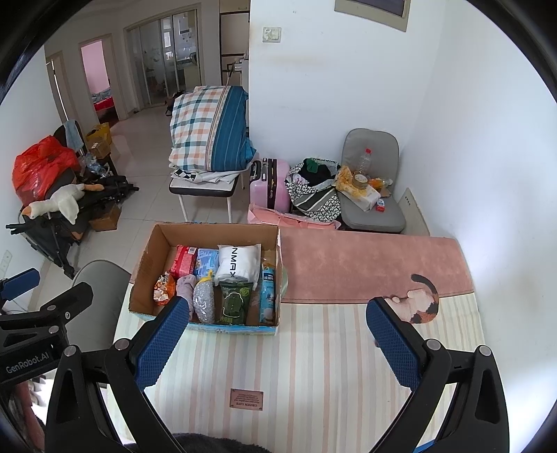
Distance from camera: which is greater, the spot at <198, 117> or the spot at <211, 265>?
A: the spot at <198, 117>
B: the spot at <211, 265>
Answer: A: the spot at <198, 117>
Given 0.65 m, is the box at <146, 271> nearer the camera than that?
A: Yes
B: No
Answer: A: Yes
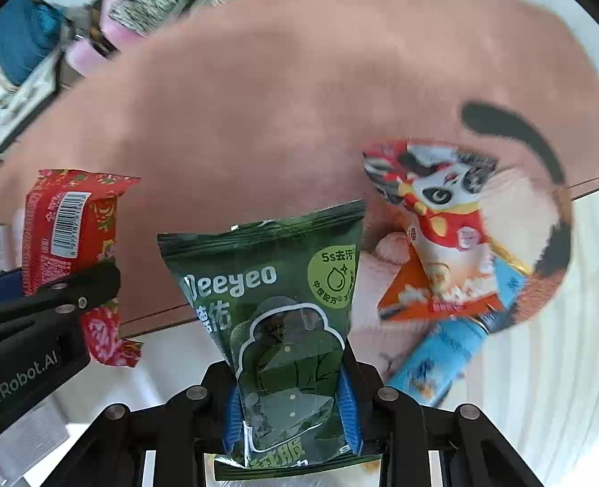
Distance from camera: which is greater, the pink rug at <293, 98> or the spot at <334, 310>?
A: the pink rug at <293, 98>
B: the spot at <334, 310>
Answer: A: the pink rug at <293, 98>
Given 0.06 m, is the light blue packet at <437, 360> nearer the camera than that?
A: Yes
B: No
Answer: B: No
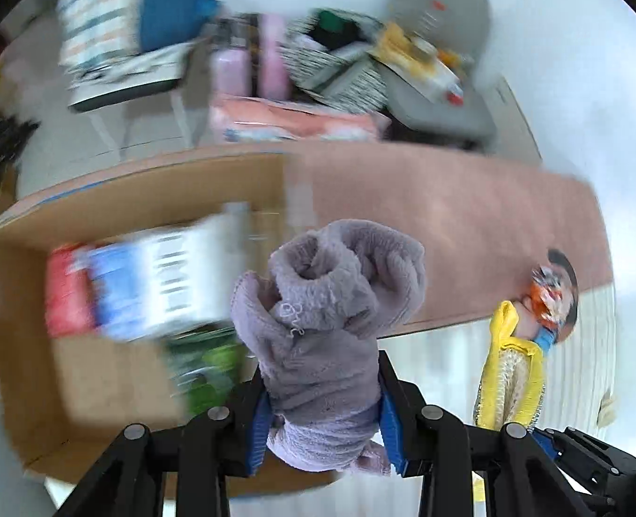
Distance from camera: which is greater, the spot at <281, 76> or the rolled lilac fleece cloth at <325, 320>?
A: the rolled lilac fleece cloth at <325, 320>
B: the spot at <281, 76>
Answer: B: the spot at <281, 76>
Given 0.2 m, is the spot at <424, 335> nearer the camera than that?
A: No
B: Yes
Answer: A: No
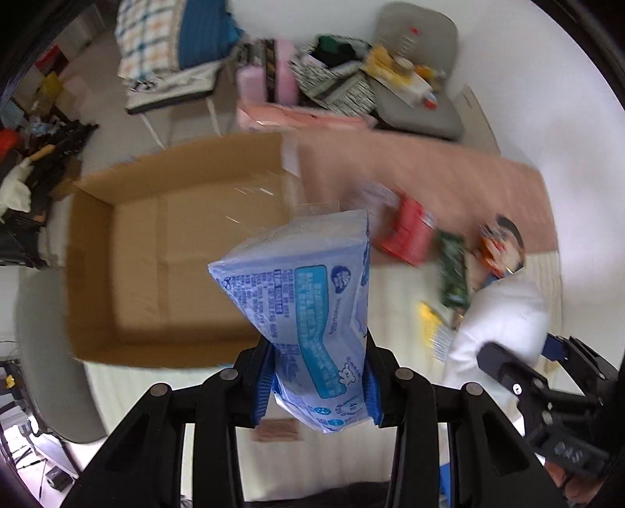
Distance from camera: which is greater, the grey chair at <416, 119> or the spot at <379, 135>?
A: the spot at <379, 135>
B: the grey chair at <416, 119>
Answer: B: the grey chair at <416, 119>
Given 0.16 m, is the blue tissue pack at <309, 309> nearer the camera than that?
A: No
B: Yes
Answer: B: Yes
